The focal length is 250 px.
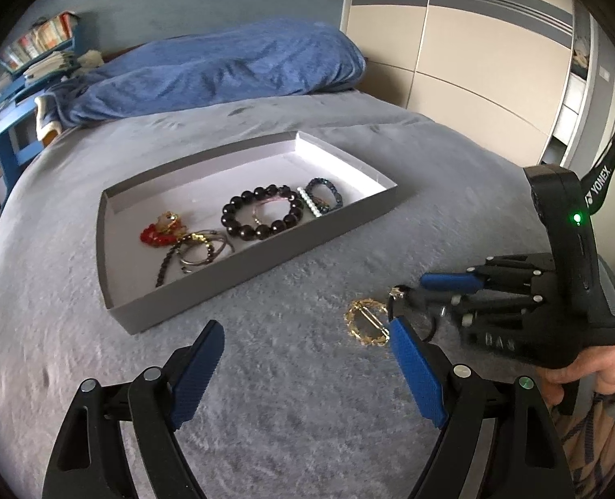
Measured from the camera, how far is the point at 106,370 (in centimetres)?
12.1

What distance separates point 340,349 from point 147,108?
0.973m

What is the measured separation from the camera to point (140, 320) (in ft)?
0.462

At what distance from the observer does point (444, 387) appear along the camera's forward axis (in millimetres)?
63

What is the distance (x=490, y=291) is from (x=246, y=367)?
23.2cm

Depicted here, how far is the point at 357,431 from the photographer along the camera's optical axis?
0.117 metres

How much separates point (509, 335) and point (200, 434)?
0.608ft

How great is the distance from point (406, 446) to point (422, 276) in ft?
0.476

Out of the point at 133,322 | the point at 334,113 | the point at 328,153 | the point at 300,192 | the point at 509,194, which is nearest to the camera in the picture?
the point at 133,322

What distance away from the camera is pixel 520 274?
0.139 meters

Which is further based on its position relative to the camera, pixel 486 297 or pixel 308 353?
pixel 486 297

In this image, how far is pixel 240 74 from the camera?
765mm

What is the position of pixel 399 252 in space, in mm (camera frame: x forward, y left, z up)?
(234, -91, -2)

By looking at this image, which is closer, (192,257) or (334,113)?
(192,257)

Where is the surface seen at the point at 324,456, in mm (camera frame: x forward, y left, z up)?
(105, -10, -116)

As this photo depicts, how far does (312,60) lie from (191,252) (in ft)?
3.206

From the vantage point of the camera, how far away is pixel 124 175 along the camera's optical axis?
320 millimetres

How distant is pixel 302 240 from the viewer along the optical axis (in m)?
0.205

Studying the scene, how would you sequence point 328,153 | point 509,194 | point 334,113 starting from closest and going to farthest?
point 328,153
point 509,194
point 334,113

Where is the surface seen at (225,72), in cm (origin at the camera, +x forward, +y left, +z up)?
(73.9, 30.9, 67.4)

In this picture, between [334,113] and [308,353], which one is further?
[334,113]

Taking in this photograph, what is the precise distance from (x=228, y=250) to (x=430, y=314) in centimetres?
17.8

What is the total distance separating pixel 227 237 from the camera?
0.728 feet
